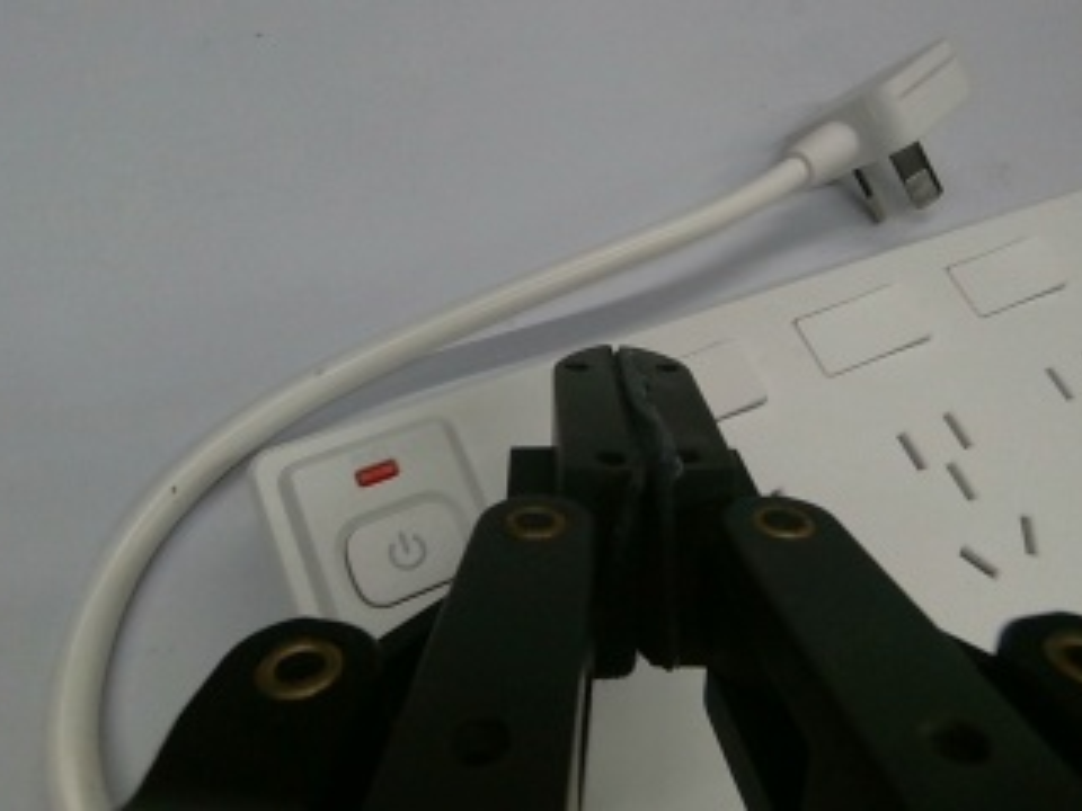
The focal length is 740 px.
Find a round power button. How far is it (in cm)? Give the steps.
Location: (404, 552)
Edge pixels: (390, 511), (421, 589)
Size in pixels = √((421 - 390)² + (589 - 511)²) = 84 px
Actual size ≈ 1.3 cm
Distance from the camera = focal length × actual size / size in pixels = 740 × 1.3 / 84 = 11.5 cm
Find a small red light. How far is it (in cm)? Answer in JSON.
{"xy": [377, 471], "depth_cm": 11.9}
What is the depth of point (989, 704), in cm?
5.2
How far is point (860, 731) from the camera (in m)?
0.050
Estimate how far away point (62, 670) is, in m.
0.119
